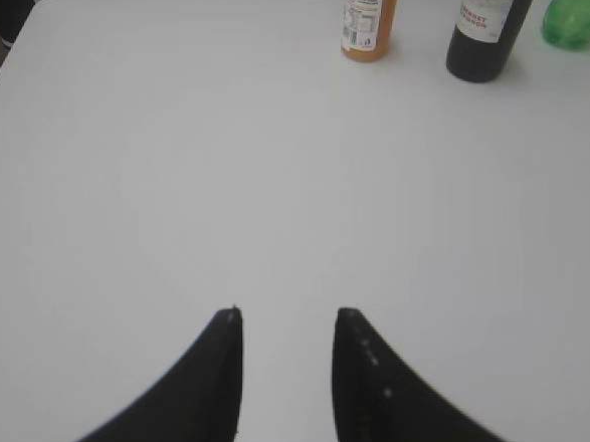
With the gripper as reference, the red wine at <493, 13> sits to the right.
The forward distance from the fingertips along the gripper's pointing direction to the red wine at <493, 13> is 385 mm.
